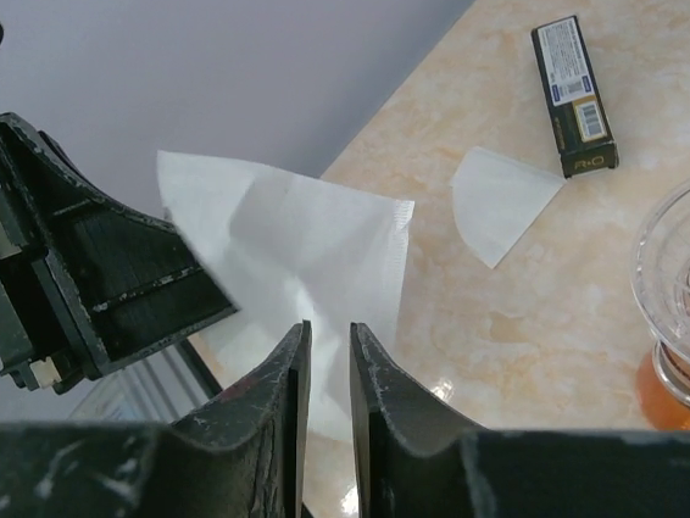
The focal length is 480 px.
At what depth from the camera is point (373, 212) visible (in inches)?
8.51

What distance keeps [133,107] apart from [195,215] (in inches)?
15.40

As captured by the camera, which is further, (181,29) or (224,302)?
(181,29)

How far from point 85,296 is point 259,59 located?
47.6 centimetres

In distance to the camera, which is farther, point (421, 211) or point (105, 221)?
point (421, 211)

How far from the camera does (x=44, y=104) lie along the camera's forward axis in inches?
18.35

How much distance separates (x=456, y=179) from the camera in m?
0.530

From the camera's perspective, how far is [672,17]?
502mm

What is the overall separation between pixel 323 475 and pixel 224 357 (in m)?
0.287

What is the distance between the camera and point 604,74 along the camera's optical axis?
50.7cm

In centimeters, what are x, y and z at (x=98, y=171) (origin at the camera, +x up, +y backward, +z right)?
(9.7, -52.5, -27.3)

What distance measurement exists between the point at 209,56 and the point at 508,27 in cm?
37.4

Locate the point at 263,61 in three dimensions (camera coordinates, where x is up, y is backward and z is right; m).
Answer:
(0.239, -0.581, -0.098)

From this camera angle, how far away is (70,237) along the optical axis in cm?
17.8

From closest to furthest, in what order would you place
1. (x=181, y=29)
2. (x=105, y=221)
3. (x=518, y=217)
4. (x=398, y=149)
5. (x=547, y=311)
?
(x=105, y=221) → (x=547, y=311) → (x=518, y=217) → (x=181, y=29) → (x=398, y=149)

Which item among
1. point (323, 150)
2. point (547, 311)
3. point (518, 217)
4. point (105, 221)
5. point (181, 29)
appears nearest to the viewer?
point (105, 221)

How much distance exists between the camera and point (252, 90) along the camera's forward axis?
1.936ft

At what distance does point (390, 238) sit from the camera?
217mm

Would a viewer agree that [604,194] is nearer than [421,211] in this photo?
Yes

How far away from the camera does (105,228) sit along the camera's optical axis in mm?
183

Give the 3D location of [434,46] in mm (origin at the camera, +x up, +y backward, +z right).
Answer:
(312, -706, 132)

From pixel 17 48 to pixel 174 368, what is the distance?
378 millimetres

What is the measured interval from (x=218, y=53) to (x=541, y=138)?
0.369 metres
